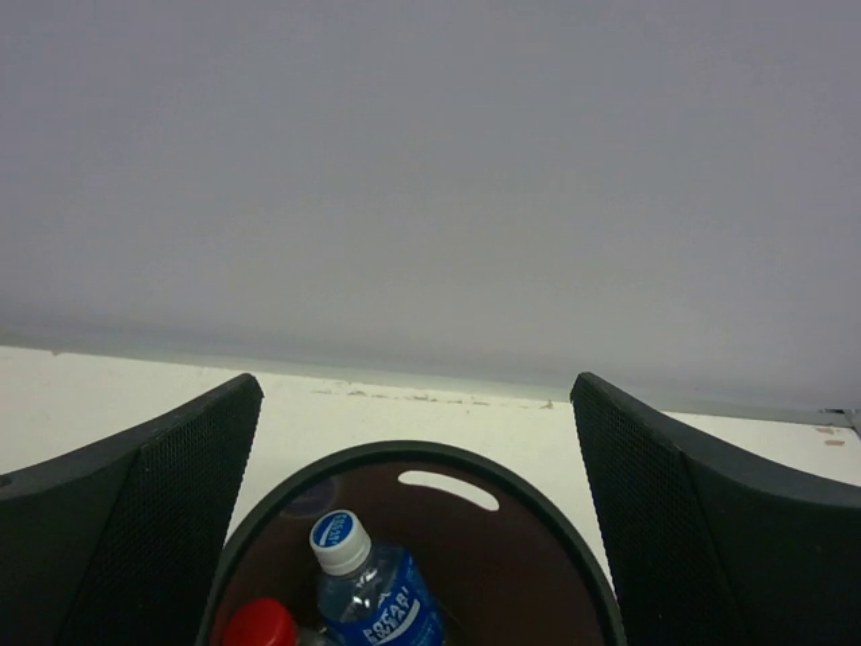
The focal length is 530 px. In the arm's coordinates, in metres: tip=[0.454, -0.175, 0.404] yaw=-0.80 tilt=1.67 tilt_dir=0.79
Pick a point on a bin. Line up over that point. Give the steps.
Bin: pixel (513, 575)
Where the gripper would land: below the picture
Gap right in the picture ≈ 0.091 m
Gap up in the picture ≈ 0.035 m
Picture right, in the arm's axes = (cos(yaw), sin(yaw)) = (cos(-0.80), sin(-0.80)) = (0.697, -0.717)
Picture up, in the arm's axes = (-sin(yaw), cos(yaw)) = (0.717, 0.697)
Move = gap right × picture right + gap up × picture up = 0.091 × (0.697, -0.717) + 0.035 × (0.717, 0.697) = (0.089, -0.041) m
Target = tip + move = (0.454, -0.175) + (0.089, -0.041) = (0.543, -0.216) m
Length of the move = √(0.089² + (-0.041)²) = 0.098 m
Already lined up (within 0.02 m)? 0.098 ≥ 0.02, so no
